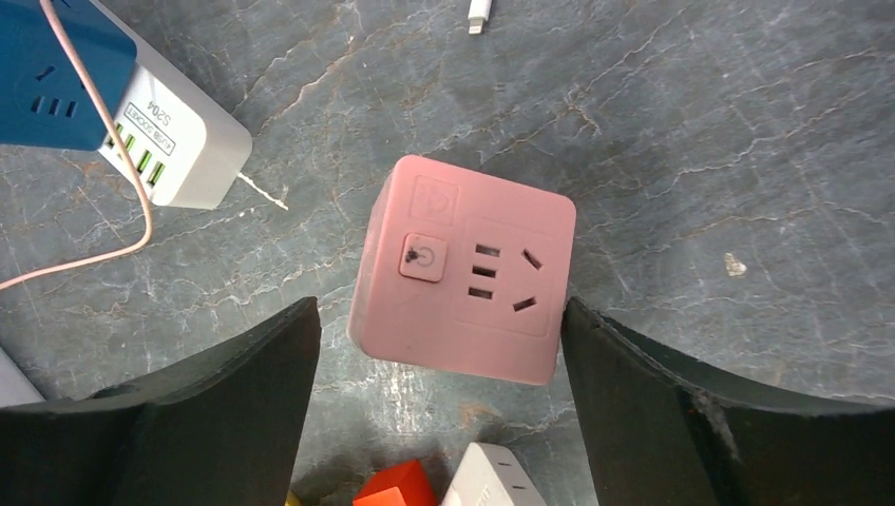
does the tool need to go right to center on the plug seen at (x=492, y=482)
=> yes
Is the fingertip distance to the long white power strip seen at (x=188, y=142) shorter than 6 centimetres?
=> no
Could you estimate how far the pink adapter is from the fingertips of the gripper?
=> 1.8 centimetres
